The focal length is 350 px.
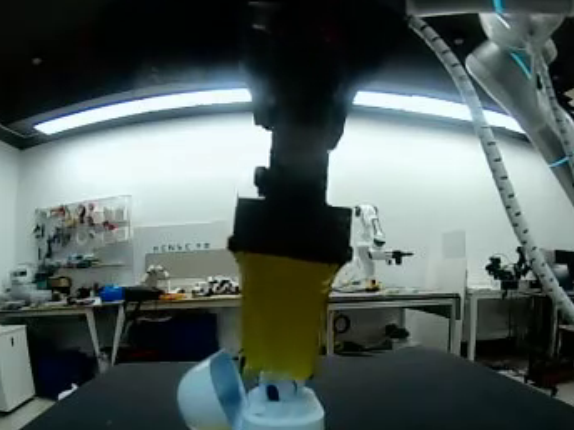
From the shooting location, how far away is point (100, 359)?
2314 mm

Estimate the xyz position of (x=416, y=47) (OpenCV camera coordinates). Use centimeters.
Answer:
(124.8, -177.2, 311.7)

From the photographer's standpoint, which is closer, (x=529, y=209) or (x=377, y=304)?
(x=377, y=304)

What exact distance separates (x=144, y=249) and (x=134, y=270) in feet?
0.711

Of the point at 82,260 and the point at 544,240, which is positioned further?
the point at 544,240

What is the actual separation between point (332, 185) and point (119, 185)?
79.50 inches

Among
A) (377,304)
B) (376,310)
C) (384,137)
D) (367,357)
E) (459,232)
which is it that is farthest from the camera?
(384,137)

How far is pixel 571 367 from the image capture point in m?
2.161

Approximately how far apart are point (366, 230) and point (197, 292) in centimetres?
144.7

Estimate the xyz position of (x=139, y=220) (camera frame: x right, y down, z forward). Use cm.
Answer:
(-135.8, 0.1, 307.8)

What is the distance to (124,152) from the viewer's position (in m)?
3.233

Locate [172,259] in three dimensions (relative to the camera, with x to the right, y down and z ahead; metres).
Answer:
(-1.004, 0.359, 2.975)

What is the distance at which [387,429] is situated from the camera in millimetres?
314

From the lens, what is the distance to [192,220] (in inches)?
121.98

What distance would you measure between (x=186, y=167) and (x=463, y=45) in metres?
3.030

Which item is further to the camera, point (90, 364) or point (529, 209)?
point (529, 209)

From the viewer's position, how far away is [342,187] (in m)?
3.230

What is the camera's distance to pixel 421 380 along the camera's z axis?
1.534ft

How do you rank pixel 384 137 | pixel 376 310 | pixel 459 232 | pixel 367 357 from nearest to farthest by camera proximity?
pixel 367 357 < pixel 459 232 < pixel 376 310 < pixel 384 137

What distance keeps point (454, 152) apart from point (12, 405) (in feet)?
14.959

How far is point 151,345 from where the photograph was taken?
247.6cm

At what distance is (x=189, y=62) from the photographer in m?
3.009

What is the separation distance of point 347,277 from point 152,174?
2054 mm
